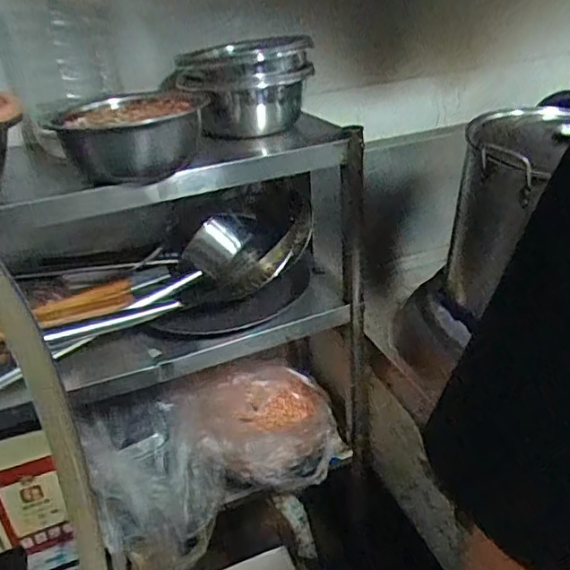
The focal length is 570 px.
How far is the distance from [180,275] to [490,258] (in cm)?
55.2

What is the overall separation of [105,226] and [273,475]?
1.976 ft

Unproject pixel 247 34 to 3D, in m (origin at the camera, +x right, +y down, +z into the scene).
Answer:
(-0.068, -0.457, 1.033)

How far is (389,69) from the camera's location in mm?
1194

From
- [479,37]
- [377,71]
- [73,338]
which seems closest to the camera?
[73,338]

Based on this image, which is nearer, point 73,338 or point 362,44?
point 73,338

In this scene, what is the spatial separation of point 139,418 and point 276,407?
1.095ft

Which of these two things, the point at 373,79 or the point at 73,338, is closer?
the point at 73,338

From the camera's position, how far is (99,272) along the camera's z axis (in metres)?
1.15

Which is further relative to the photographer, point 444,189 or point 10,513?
point 444,189

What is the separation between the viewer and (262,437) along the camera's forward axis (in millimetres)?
1140

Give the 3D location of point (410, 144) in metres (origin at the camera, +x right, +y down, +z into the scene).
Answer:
(0.286, -0.321, 1.297)

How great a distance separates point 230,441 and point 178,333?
270mm

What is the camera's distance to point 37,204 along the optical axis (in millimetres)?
756

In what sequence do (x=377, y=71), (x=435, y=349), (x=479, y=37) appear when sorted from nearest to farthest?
(x=435, y=349) < (x=377, y=71) < (x=479, y=37)

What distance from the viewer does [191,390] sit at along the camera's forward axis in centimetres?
117.2

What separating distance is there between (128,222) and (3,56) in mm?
382

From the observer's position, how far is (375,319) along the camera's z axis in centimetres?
139.5

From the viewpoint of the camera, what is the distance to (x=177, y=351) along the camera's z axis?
0.96 meters

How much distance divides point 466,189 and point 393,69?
0.37 meters

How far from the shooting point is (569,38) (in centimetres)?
141.0

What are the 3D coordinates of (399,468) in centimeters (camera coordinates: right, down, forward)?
(23.0, 36.9, 114.1)

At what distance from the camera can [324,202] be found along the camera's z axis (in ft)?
3.59
